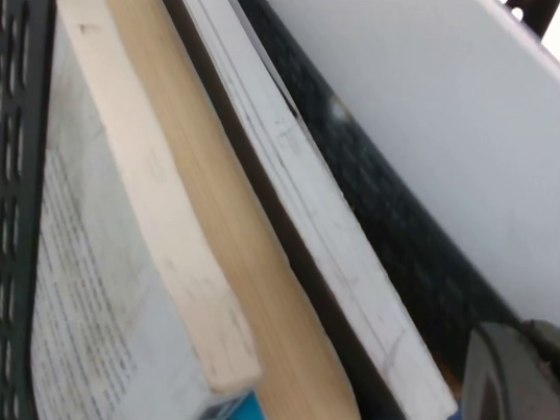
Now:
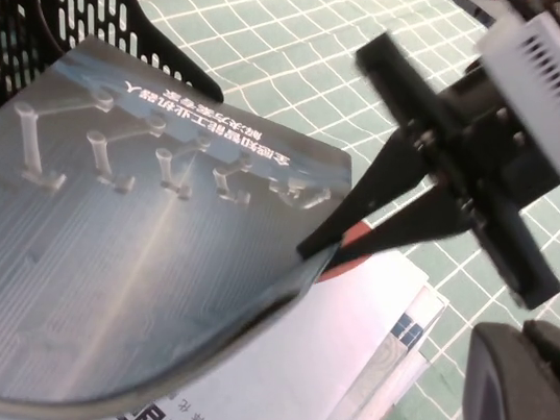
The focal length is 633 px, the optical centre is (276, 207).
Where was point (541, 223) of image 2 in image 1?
out of view
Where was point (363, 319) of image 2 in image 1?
out of view
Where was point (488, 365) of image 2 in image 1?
on the gripper
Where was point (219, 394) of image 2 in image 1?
out of view
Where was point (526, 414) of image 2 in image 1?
on the gripper
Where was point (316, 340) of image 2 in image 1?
out of view
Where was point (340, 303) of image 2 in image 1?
out of view
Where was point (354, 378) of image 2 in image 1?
out of view
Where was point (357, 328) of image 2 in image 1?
out of view
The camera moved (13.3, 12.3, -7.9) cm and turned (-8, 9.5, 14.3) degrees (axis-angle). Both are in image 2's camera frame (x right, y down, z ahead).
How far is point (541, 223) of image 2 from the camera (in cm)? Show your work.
Match in image 1: out of view, so can't triangulate
Depth by eye: about 67.9 cm
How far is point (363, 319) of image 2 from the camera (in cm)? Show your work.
Match in image 1: out of view, so can't triangulate
Depth by eye: about 35.8 cm
